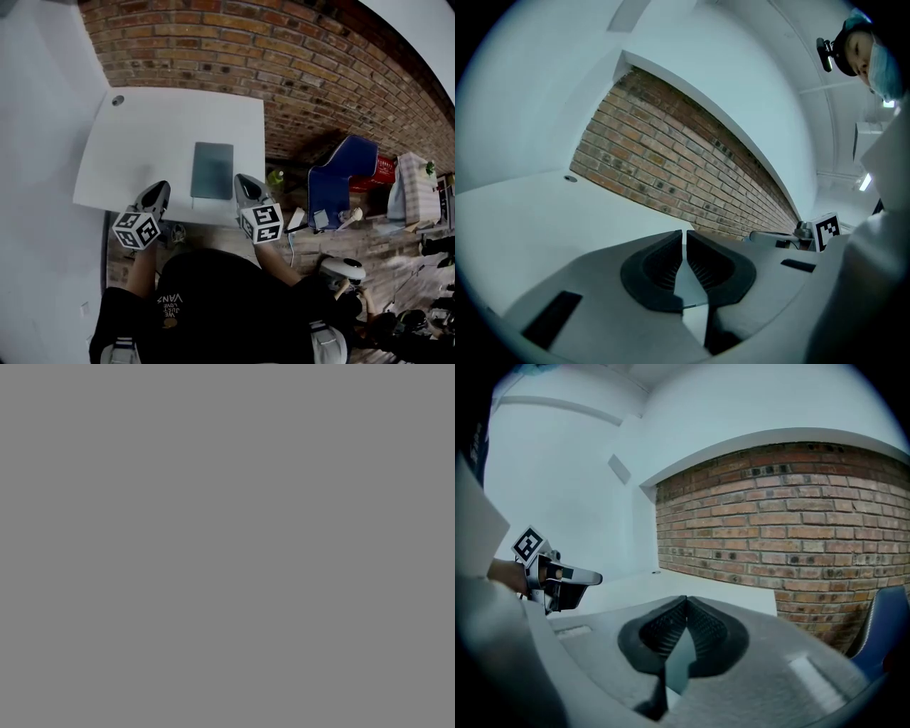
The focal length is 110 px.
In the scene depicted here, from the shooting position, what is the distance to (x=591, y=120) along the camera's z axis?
42.1cm

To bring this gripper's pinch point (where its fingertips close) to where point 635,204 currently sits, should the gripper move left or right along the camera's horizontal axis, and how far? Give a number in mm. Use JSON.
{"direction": "left", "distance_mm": 260}

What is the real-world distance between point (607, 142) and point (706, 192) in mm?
666

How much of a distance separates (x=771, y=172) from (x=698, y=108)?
2.809 feet

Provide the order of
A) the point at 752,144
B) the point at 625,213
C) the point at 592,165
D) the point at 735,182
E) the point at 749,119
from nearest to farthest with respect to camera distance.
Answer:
the point at 625,213 → the point at 592,165 → the point at 749,119 → the point at 752,144 → the point at 735,182

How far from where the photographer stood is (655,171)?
584 millimetres

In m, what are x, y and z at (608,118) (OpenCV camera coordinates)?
(-0.393, -0.323, 0.453)

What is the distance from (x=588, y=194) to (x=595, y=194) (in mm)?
37

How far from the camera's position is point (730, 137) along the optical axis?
0.722 metres

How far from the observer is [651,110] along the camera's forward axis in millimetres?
522

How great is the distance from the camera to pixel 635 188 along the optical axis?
560 mm

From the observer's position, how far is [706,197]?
2.375ft

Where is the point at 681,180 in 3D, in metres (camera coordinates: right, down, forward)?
(-0.010, 0.003, 0.643)

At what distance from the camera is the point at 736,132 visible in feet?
2.074

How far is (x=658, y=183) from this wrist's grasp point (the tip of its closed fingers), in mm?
512

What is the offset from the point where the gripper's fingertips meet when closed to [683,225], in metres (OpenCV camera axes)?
(-0.005, 0.217, 0.492)

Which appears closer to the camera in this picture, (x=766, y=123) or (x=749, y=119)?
(x=749, y=119)

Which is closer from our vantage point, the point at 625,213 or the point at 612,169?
the point at 625,213

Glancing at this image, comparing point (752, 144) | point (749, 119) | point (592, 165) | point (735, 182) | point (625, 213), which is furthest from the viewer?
point (735, 182)

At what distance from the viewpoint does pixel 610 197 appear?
458 millimetres

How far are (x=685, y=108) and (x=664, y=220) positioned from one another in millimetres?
661

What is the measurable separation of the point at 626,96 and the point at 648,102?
129 mm

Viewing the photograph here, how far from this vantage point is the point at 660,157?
22.88 inches

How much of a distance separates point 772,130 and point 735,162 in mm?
453

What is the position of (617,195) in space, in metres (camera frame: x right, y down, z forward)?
(-0.350, 0.083, 0.528)

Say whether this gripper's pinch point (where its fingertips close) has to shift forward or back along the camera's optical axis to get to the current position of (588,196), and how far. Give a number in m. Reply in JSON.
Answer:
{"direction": "forward", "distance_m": 0.238}
